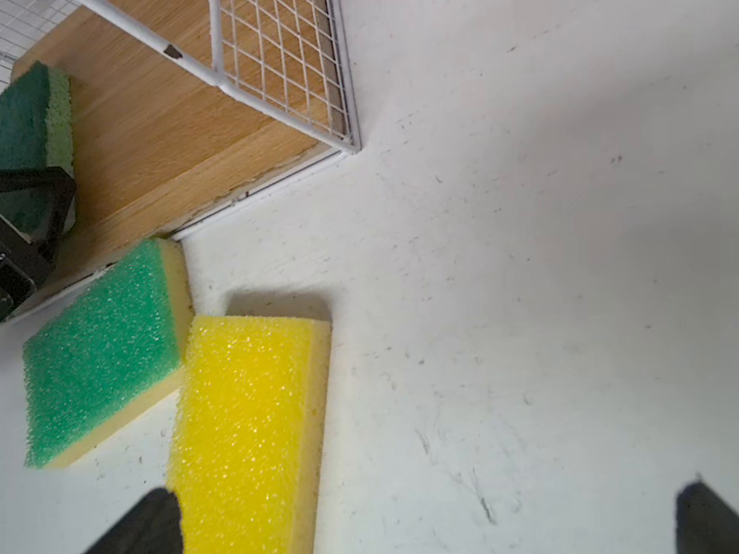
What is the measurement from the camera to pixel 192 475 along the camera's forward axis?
0.858 feet

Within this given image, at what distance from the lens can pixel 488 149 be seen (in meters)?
0.216

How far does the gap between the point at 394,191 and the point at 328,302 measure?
5.5 centimetres

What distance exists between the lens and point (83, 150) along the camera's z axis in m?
0.363

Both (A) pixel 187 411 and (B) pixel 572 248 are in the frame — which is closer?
(B) pixel 572 248

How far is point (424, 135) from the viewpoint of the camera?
235 millimetres

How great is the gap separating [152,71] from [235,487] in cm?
22.7

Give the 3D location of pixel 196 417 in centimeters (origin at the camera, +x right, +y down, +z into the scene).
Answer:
(-7.4, 5.6, 26.5)

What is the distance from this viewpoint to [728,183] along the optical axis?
16.4 cm

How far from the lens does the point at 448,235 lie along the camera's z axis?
0.731ft

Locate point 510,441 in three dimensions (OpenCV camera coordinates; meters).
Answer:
(0.051, 0.053, 0.199)

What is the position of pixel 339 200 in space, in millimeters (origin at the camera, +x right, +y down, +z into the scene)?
(-13, -35, 258)

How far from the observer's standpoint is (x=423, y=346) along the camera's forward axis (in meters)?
0.225

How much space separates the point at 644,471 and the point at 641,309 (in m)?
0.046

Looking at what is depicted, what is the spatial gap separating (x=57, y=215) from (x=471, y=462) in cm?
26.5

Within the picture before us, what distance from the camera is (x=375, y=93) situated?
25.3 cm

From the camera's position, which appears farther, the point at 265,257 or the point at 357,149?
the point at 265,257

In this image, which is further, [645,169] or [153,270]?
[153,270]

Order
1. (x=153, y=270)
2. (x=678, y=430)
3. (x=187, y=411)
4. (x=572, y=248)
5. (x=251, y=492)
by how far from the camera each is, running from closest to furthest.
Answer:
(x=678, y=430)
(x=572, y=248)
(x=251, y=492)
(x=187, y=411)
(x=153, y=270)

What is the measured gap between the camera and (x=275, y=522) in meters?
0.232

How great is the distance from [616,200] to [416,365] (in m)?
0.097

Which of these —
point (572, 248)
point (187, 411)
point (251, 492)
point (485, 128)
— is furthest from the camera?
point (187, 411)

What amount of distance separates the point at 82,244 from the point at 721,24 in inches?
13.51
